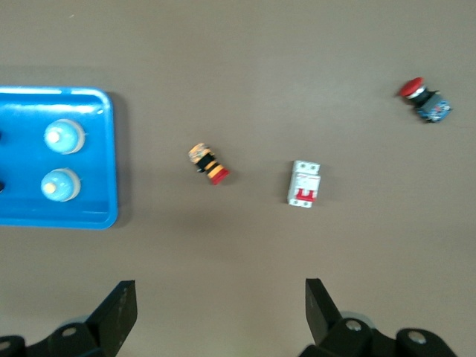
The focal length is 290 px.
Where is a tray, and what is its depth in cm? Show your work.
Pixel: (28, 108)
Edges: (58, 88), (58, 227)
Span in pixels = 227 - 88 = 139 px
Actual span ~ 26.0 cm
Distance from the camera = focal length * actual span / span in pixels = 290 * 26.0 / 139 = 54.2 cm
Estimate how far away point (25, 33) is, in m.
0.53
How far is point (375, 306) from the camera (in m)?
0.57
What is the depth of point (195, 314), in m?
0.60
